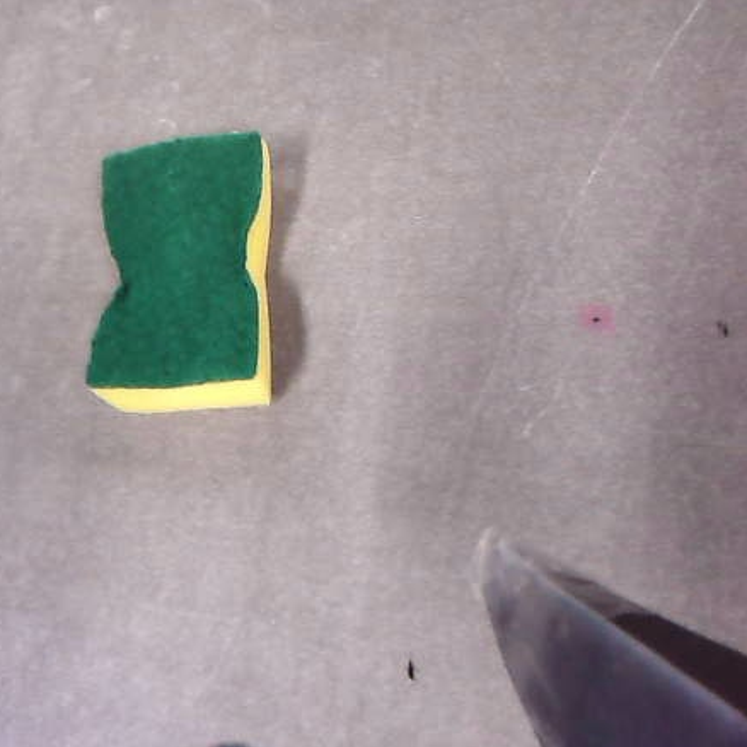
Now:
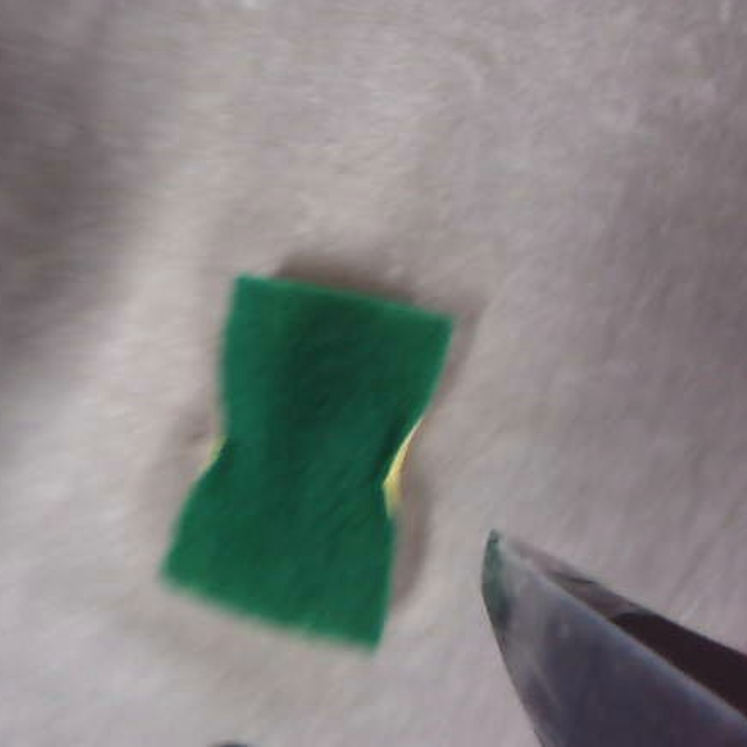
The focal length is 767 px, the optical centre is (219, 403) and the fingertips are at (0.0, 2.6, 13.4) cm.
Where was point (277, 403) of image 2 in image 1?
[149, 235]
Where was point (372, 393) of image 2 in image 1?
[218, 201]
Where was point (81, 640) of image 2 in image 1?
[56, 481]
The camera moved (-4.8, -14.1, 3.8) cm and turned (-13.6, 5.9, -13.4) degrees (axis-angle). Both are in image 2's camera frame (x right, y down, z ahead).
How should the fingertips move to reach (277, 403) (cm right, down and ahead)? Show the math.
Same point in image 1: (149, 235)
Lens distortion: small
Corrected for the turn = (149, 235) rotated by (13.6, -5.9, 13.4) degrees = (127, 4)
Shift in y = 4 - 403 = -399 px
Pixels from centre = 4 - 403 = -399 px
Depth = (focal length * move down - pixels from centre * move ahead) / shift = (767 * (-14.1) - (-399) * 3.8) / (-399) = (-10814.7 - (-1516.2)) / (-399) = -9298.5 / (-399) = 23.3 cm
Right of the camera = (x - centre x) * depth / focal length = (277 - 219) * 23.3 / 767 = 1.8 cm
Down from the camera = (y - centre y) * depth / focal length = (403 - 403) * 23.3 / 767 = 0.0 cm
From the fingertips = (right, down, depth) - fingertips = (1.8, 0.0, 23.3) - (0.0, 2.6, 13.4) = (1.8, -2.6, 9.9) cm
If I closed now, would that point be between the fingertips? no
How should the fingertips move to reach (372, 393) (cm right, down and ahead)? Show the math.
Same point in image 1: (218, 201)
Lens distortion: small
Corrected for the turn = (218, 201) rotated by (13.6, -5.9, 13.4) degrees = (210, -14)
Shift in y = -14 - 393 = -407 px
Pixels from centre = -14 - 403 = -417 px
Depth = (focal length * move down - pixels from centre * move ahead) / shift = (767 * (-14.1) - (-417) * 3.8) / (-407) = (-10814.7 - (-1584.6)) / (-407) = -9230.1 / (-407) = 22.7 cm
Right of the camera = (x - centre x) * depth / focal length = (372 - 219) * 22.7 / 767 = 4.5 cm
Down from the camera = (y - centre y) * depth / focal length = (393 - 403) * 22.7 / 767 = -0.3 cm
From the fingertips = (right, down, depth) - fingertips = (4.5, -0.3, 22.7) - (0.0, 2.6, 13.4) = (4.5, -2.9, 9.3) cm
If I closed now, would that point be between the fingertips? no
